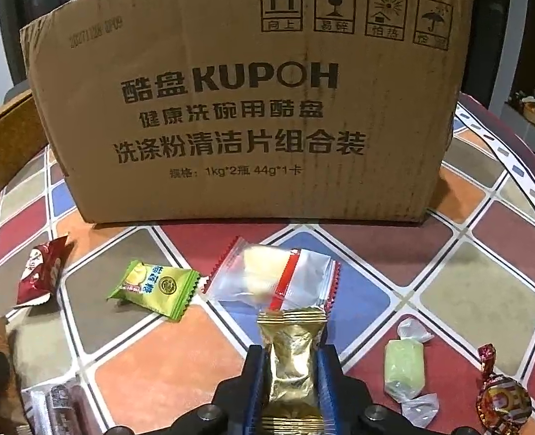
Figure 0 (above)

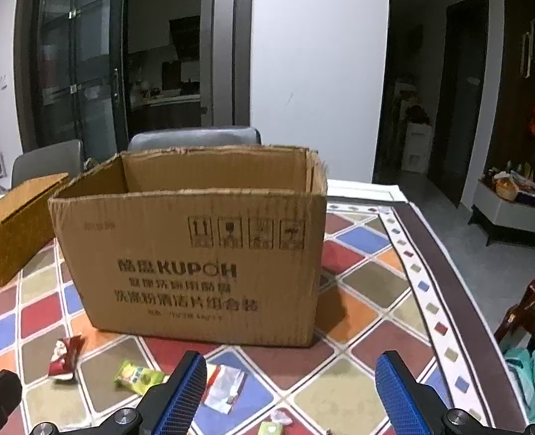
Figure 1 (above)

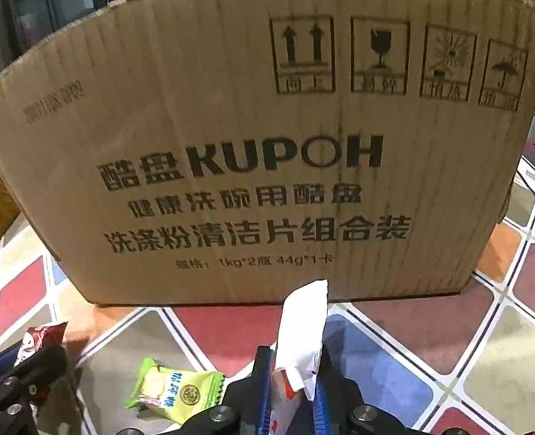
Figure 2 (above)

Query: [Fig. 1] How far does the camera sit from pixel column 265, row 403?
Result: 21.2 centimetres.
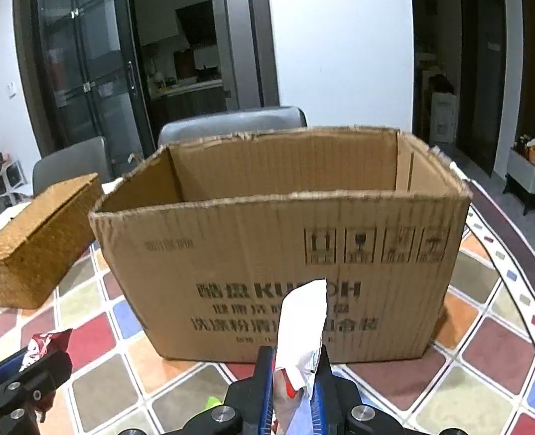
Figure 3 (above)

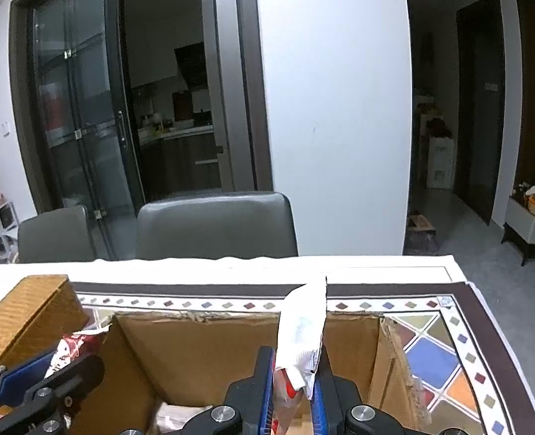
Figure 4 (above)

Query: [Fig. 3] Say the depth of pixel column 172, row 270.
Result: 18.4 centimetres.
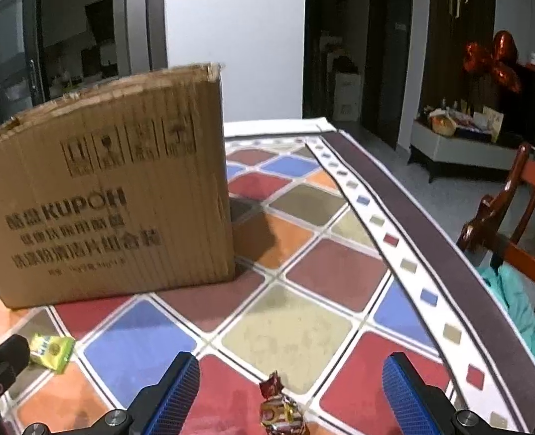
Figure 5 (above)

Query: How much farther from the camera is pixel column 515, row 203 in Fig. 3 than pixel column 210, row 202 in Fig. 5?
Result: 160.3 centimetres.
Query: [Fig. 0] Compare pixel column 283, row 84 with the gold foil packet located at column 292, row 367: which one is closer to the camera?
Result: The gold foil packet located at column 292, row 367.
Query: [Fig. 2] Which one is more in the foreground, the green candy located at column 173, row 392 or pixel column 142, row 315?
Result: The green candy located at column 173, row 392.
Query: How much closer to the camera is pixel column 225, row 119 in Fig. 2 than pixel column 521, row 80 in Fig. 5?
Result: 165.2 centimetres.
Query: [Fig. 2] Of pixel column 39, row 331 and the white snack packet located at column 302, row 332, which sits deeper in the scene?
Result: Pixel column 39, row 331.
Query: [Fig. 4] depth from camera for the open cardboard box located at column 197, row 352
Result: 24.0 centimetres.
